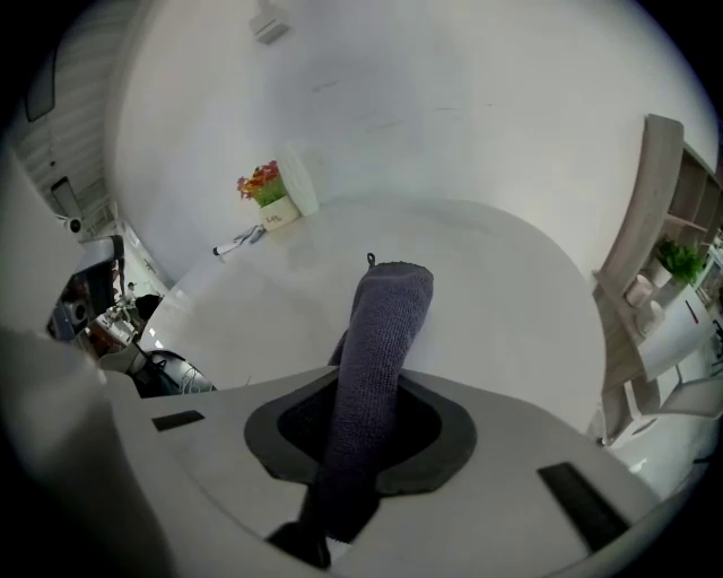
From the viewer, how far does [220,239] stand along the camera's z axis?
0.768m

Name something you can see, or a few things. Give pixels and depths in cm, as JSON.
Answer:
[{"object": "tabletop", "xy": [510, 305], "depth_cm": 12.3}, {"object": "cloth", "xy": [382, 339], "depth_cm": 8.8}]

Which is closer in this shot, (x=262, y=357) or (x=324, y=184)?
(x=262, y=357)

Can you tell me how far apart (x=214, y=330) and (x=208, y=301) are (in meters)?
0.129

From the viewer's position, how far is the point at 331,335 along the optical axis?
0.157 meters

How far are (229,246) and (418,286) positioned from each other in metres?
0.667

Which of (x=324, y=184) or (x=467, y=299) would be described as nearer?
(x=467, y=299)

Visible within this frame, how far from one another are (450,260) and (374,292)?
0.125m

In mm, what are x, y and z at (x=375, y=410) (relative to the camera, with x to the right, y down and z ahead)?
(6, 58, 68)

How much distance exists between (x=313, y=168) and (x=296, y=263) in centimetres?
33.7

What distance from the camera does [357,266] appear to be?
22.2 cm

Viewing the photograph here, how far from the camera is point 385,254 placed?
0.736 ft

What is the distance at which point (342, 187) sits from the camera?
456mm

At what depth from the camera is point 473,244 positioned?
193mm

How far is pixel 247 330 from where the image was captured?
0.639ft

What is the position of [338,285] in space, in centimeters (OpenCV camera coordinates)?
(-3.0, 0.0, 20.7)

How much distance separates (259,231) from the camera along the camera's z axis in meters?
0.493
